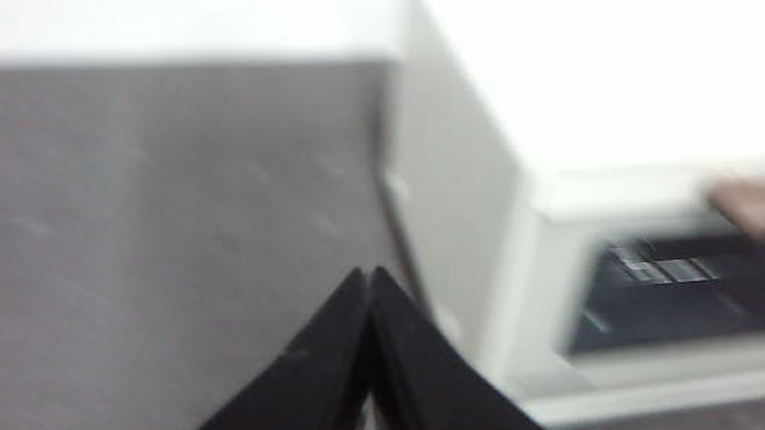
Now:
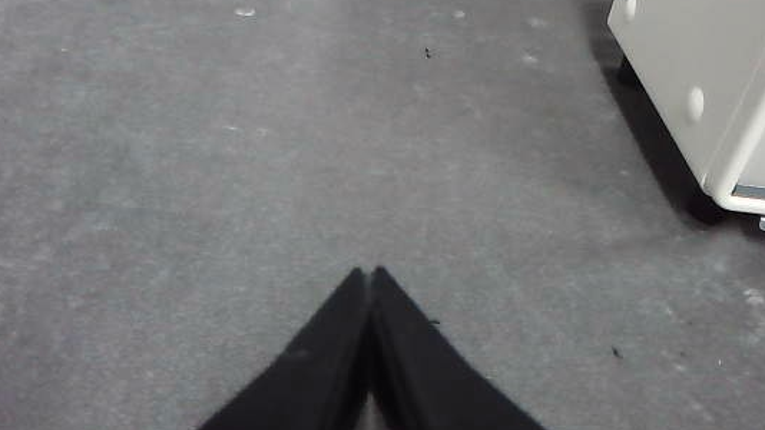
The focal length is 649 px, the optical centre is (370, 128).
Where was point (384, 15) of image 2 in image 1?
[173, 182]
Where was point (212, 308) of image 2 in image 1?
out of view
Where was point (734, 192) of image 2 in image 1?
hidden
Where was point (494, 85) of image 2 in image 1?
[282, 261]
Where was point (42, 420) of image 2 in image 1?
out of view
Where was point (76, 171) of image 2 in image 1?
out of view
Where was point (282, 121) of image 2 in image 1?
[64, 375]
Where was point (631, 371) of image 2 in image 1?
out of view
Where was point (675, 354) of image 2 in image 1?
out of view
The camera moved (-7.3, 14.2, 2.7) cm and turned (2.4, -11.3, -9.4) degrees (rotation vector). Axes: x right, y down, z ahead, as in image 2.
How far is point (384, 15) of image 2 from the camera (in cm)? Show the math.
Same point in image 1: (173, 182)
Lens distortion: small
Without the rotation = (173, 182) rotated by (-2.4, 11.3, 9.4) degrees = (298, 185)
Disparity in y = 185 - 15 = 170 px
Pixels from centre = 185 - 128 = 57 px
Depth = (focal length * move down - pixels from centre * move ahead) / disparity = (649 * 14.2 - 57 * 2.7) / 170 = (9215.8 - 153.9) / 170 = 9061.9 / 170 = 53.3 cm
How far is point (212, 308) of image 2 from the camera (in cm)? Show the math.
Same point in image 1: out of view, so can't triangulate
Depth by eye ≈ 26.4 cm
